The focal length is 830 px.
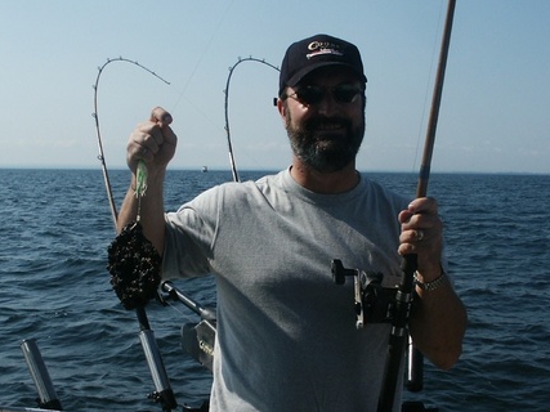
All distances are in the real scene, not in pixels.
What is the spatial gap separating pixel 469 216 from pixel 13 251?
21.4 metres

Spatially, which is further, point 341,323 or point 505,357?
point 505,357

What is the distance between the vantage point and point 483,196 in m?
59.2

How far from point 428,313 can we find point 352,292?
9.9 inches

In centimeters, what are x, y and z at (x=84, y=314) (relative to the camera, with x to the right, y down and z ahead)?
(-283, 161, 1215)

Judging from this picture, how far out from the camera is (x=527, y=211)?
40.3 metres

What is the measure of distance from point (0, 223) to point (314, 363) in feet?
87.3

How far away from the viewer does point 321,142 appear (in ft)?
7.14

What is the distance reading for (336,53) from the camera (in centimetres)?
222

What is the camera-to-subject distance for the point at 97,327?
11283 millimetres

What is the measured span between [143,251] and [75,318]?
1017 cm

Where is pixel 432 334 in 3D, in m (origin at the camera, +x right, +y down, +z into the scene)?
(0.42, 0.35, 2.25)

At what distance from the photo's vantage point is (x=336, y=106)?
2.20 meters

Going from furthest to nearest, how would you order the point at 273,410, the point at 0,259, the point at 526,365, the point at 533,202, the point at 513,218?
1. the point at 533,202
2. the point at 513,218
3. the point at 0,259
4. the point at 526,365
5. the point at 273,410

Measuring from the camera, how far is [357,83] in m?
2.24

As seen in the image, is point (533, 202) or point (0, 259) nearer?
point (0, 259)

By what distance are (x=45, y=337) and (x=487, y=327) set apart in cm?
618

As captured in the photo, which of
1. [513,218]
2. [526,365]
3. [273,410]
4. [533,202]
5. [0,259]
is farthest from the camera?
[533,202]

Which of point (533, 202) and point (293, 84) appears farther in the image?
point (533, 202)

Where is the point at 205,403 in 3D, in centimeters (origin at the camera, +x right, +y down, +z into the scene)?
(-29, 84, 348)

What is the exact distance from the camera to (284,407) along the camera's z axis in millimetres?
2060

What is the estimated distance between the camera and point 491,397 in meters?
8.67

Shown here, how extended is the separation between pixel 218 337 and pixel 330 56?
2.70 feet
